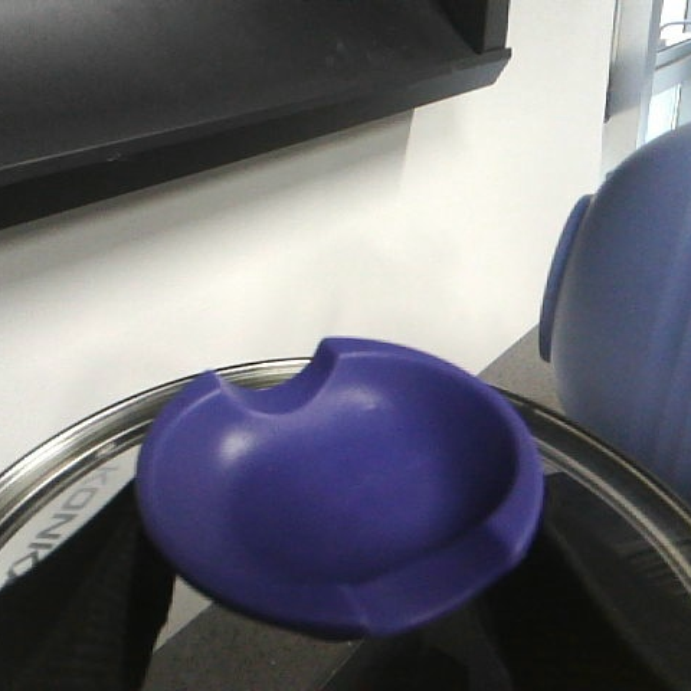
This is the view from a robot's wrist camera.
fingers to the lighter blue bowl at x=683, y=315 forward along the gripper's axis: 99 mm
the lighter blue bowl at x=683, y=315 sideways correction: Right: 104 mm
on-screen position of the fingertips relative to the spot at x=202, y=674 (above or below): Above
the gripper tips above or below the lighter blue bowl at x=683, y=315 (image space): Below
